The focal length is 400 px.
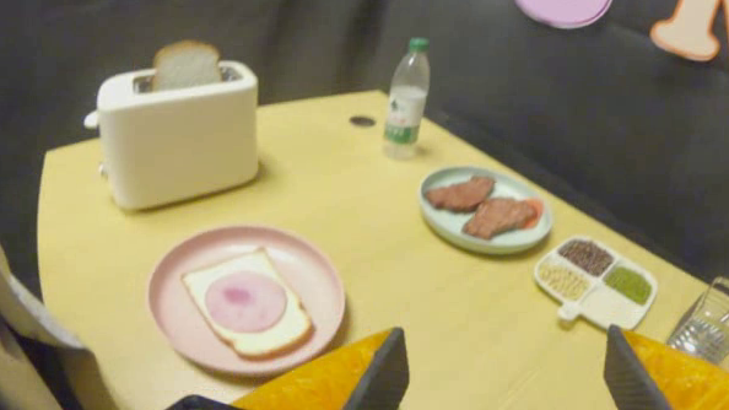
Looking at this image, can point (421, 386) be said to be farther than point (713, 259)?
No

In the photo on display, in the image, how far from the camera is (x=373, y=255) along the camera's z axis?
533mm

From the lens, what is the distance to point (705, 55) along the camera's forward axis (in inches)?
15.79

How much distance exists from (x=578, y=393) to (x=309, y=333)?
0.282 meters

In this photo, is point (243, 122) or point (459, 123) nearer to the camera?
point (243, 122)

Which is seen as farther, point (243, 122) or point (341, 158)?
point (341, 158)

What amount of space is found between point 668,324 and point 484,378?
0.278 m

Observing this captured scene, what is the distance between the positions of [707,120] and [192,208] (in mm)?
804

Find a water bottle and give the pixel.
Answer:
[406,98]

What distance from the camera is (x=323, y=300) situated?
0.435 meters

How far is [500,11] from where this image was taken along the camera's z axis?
0.715m

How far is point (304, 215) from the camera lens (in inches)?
23.49

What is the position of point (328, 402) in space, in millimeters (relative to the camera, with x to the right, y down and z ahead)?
(-15, 61, 100)

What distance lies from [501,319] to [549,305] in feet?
0.228

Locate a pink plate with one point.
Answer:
(183, 324)

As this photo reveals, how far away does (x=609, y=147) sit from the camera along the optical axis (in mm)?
609

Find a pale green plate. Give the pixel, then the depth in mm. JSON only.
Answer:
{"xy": [447, 224], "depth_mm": 585}

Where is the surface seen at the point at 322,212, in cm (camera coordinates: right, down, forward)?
(-6.5, 1.4, 60.7)

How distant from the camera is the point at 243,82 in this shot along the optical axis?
519 millimetres

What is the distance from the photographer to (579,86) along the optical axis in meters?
0.620

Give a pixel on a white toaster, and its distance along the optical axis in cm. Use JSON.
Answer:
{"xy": [177, 138], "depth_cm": 48.3}

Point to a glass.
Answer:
(711, 322)

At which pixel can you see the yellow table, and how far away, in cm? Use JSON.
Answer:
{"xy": [484, 361], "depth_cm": 38.4}
